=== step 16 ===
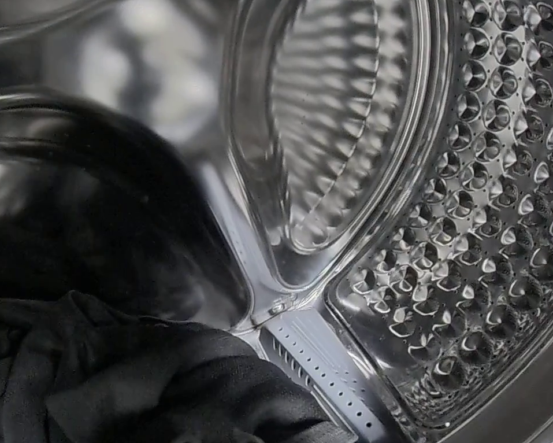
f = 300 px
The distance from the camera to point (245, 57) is 17.6 cm.
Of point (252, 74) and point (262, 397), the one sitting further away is point (252, 74).
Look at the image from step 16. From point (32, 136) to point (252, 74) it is 13.9 cm.
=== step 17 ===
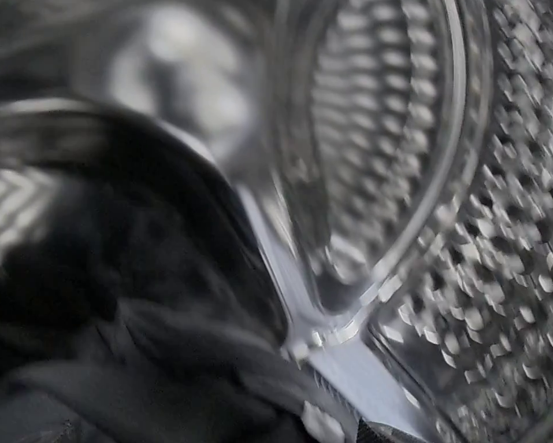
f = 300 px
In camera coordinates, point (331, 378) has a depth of 21.0 cm.
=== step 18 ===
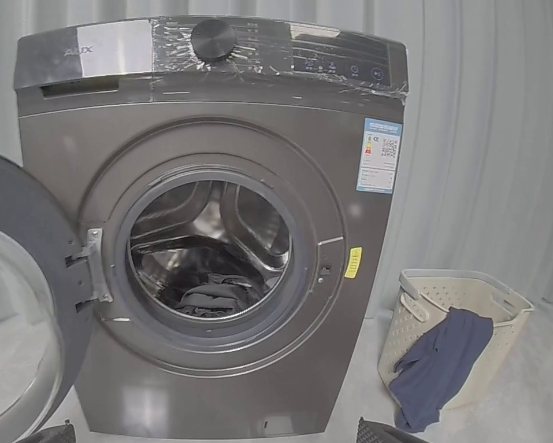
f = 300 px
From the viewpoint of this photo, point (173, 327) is 51.0 cm away.
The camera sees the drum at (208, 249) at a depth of 78.4 cm.
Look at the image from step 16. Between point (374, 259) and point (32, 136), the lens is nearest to point (32, 136).
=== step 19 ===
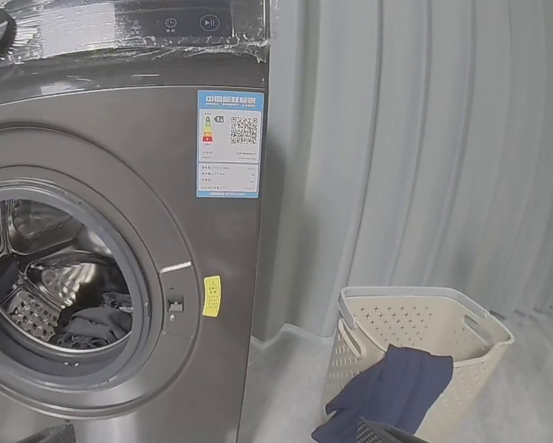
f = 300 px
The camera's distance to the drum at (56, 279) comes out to 60.6 cm.
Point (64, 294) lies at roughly 62.0 cm from the camera.
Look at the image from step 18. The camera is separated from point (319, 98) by 43.2 cm.
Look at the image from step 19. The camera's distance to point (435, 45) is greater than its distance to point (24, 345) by 57.4 cm.
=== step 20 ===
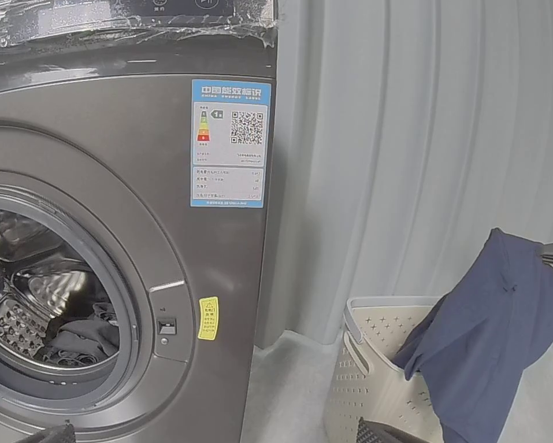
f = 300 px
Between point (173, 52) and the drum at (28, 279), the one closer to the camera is point (173, 52).
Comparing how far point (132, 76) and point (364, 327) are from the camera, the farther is point (364, 327).
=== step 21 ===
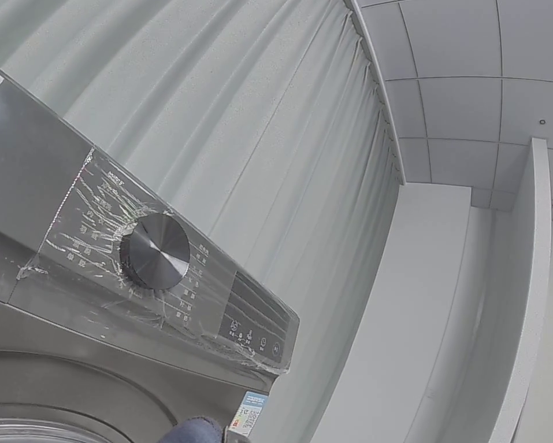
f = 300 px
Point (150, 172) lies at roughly 81.7 cm from the camera.
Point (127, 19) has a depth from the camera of 70.6 cm.
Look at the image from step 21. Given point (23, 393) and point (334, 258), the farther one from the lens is point (334, 258).
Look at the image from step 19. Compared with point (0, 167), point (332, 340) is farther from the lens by 81.0 cm.
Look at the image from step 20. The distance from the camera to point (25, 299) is 53.0 cm.
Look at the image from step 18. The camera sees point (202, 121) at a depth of 41.5 cm.
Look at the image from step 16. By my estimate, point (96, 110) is 14.0 cm from the camera.
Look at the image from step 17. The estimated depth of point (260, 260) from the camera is 21.5 cm.
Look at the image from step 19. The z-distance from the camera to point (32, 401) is 34.1 cm.
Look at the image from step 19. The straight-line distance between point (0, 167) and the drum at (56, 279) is 45.9 cm.
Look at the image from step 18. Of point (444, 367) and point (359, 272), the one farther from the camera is point (444, 367).
